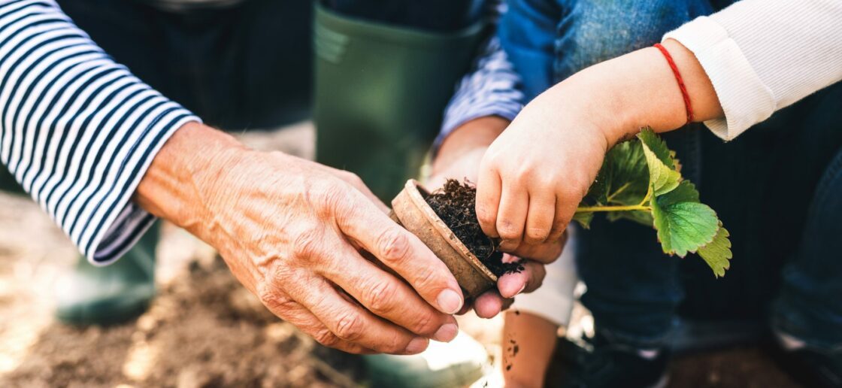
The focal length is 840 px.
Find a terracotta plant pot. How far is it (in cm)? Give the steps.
Position in the image: (440, 239)
Endpoints: (398, 192), (486, 289)
Size in pixels = sqrt((486 - 398)**2 + (289 - 192)**2) = 131 px
Real size ~ 8.4 cm
Distance from the camera = focal length * real size / size in pixels = 840 * 8.4 / 131 = 53.9 cm
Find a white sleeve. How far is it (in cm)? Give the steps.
Position in the image: (554, 288)
Endpoints: (540, 316), (574, 228)
Size in pixels = sqrt((574 - 540)**2 + (316 - 228)**2) = 94 px
Real size ~ 7.9 cm
Distance from the camera = focal length * real size / size in pixels = 840 * 7.9 / 94 = 70.6 cm
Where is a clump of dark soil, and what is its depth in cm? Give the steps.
Position in the image: (468, 224)
Endpoints: (441, 188), (504, 273)
Size in pixels = sqrt((504 - 441)**2 + (273 - 188)**2) = 106 px
Real size ~ 7.0 cm
Distance from the camera = focal length * real size / size in pixels = 840 * 7.0 / 106 = 55.5 cm
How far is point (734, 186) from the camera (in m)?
0.678
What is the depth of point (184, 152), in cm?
59.9
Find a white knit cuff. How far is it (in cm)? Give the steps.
Position in the image: (727, 77)
Endpoints: (695, 19), (753, 124)
Size in pixels = sqrt((753 - 695)**2 + (124 - 19)**2) = 120 px
Real size ~ 7.4 cm
Distance from the camera = focal length * real size / size in pixels = 840 * 7.4 / 120 = 51.8 cm
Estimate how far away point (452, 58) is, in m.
0.809
